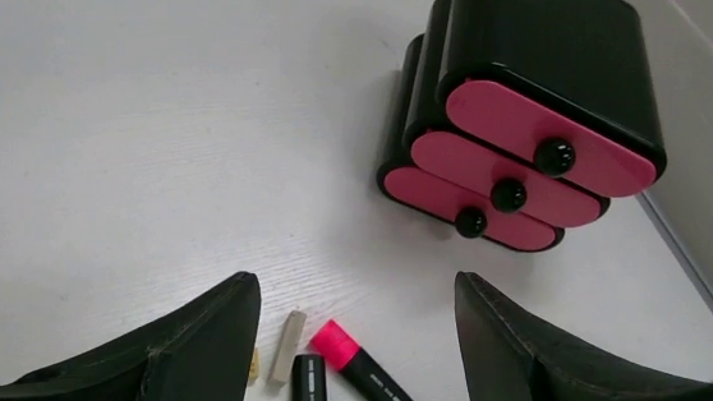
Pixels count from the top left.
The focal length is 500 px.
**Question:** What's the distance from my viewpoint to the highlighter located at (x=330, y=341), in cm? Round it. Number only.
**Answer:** 38

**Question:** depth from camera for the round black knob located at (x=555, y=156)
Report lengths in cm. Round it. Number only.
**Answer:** 36

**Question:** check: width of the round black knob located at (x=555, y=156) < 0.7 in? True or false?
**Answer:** false

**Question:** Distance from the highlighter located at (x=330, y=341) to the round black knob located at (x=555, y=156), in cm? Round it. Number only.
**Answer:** 22

